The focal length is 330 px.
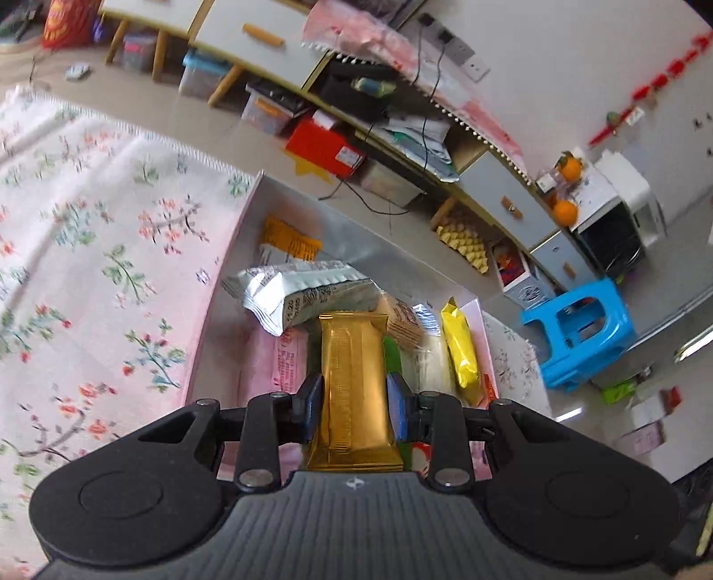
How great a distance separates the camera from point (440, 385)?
0.236 meters

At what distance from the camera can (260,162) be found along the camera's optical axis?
824mm

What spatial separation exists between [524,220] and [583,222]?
25.5 centimetres

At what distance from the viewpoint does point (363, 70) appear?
706 mm

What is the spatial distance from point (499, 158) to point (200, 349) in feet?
3.386

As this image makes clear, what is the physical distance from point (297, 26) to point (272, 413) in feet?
2.983

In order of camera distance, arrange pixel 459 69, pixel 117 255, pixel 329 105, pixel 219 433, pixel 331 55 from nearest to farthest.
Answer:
pixel 219 433, pixel 117 255, pixel 331 55, pixel 329 105, pixel 459 69

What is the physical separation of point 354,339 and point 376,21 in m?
0.973

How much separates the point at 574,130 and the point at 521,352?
1.151 m

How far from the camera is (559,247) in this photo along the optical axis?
114.5 cm

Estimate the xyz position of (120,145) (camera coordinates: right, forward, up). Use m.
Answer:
(-0.193, 0.201, 0.131)

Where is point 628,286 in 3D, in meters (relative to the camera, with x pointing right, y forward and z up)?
(1.391, 1.251, 0.084)

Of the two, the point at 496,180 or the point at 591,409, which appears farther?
the point at 591,409

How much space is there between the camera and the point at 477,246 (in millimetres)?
1306

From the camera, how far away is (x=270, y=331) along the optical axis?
0.165 metres

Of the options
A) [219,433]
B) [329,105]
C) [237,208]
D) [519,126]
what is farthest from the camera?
[519,126]

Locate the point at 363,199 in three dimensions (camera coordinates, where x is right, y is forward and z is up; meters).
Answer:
(0.032, 1.016, 0.329)

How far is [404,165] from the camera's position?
0.955 metres

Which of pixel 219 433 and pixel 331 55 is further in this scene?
pixel 331 55

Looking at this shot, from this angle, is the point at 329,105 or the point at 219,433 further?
the point at 329,105

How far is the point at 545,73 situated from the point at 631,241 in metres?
0.781

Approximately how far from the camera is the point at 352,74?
2.357 ft

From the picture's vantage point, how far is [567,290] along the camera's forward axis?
1.328 meters
